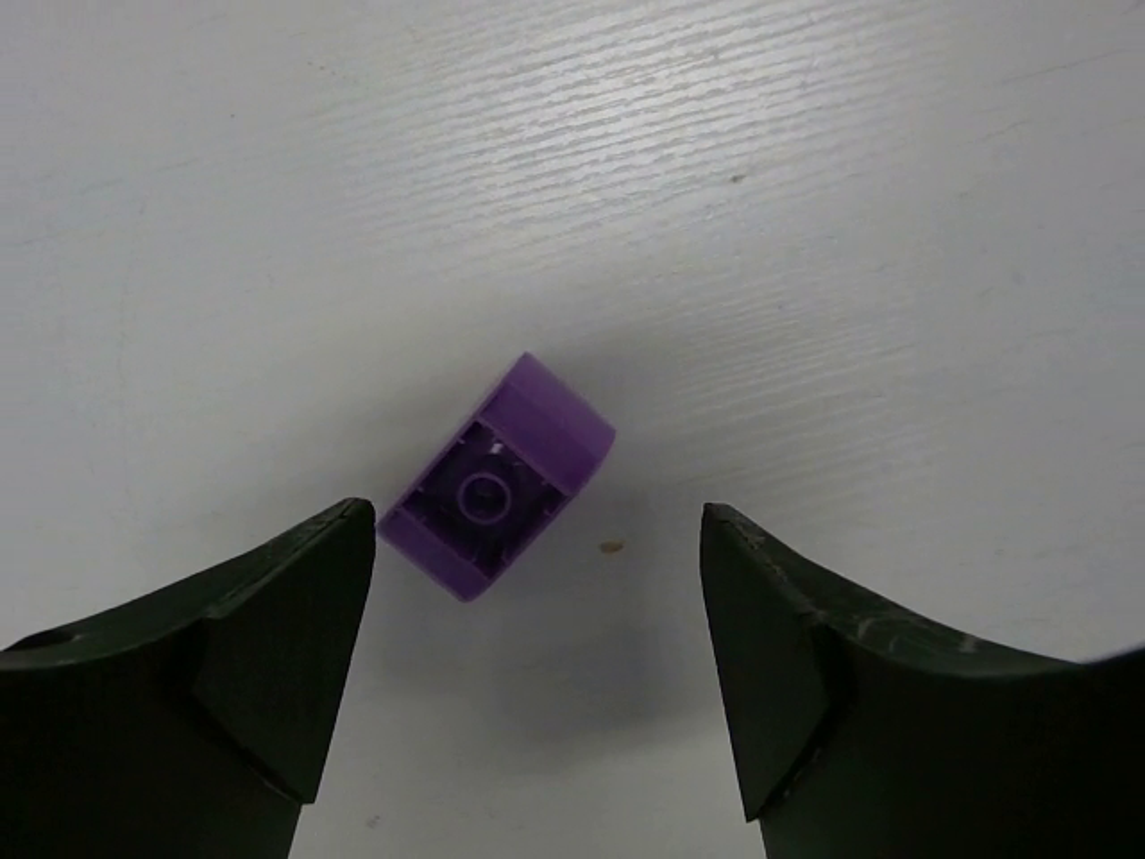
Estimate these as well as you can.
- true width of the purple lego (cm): 3
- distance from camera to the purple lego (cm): 17
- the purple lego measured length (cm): 6
